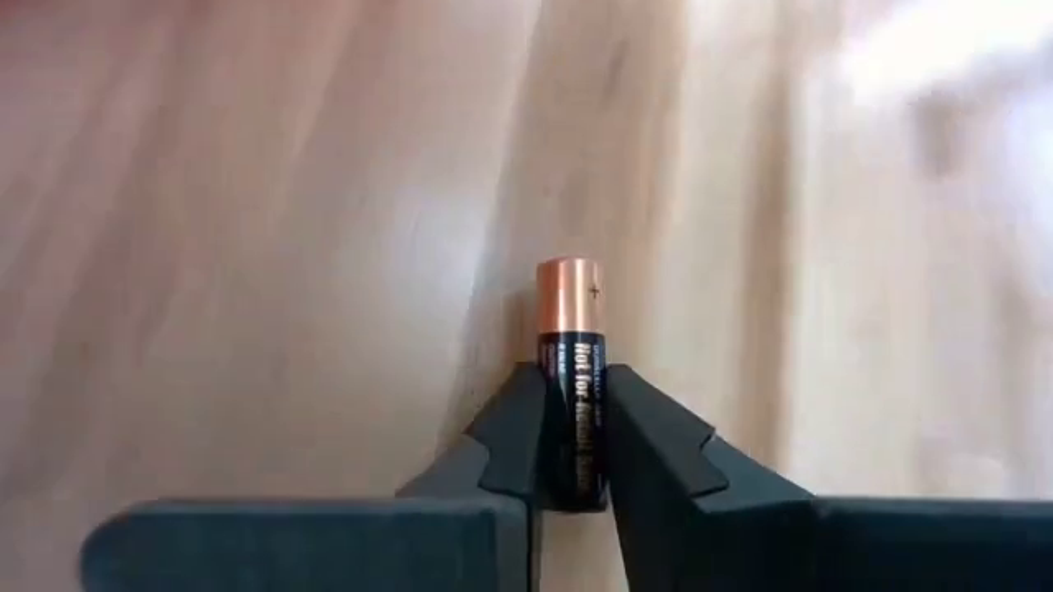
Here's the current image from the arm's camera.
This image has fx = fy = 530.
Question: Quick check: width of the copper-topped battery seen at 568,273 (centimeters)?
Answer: Approximately 1.2 centimeters.

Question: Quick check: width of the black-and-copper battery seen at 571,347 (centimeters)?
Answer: Approximately 1.0 centimeters.

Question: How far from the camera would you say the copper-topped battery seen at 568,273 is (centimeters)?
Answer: Somewhere near 9.9 centimeters.

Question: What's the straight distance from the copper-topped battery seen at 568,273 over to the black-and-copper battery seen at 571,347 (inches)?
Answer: Somewhere around 0.5 inches.

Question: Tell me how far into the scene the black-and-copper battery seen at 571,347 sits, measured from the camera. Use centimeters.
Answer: That's 9.6 centimeters.

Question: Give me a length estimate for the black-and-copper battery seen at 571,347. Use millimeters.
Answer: 45 millimeters, roughly.

